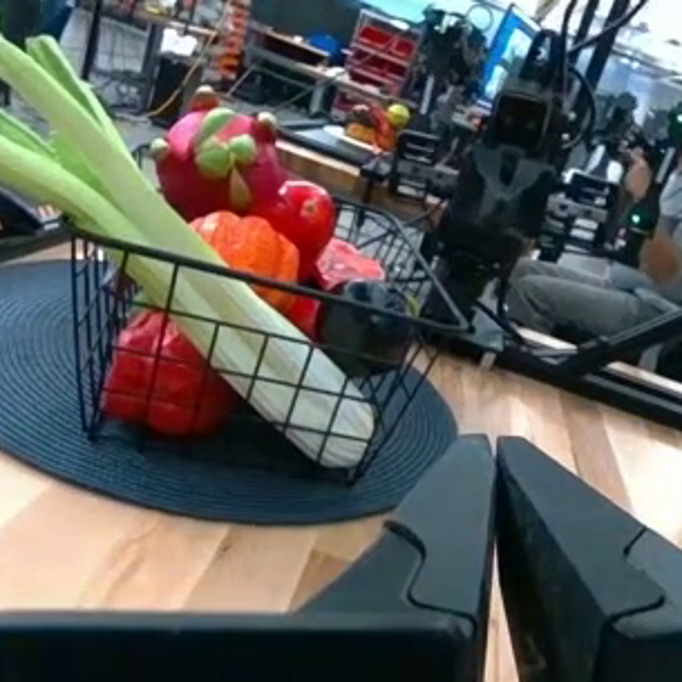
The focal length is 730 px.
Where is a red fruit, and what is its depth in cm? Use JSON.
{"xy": [302, 215], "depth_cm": 48.0}
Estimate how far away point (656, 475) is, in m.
0.65
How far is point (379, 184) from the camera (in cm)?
174.5
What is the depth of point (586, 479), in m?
0.59
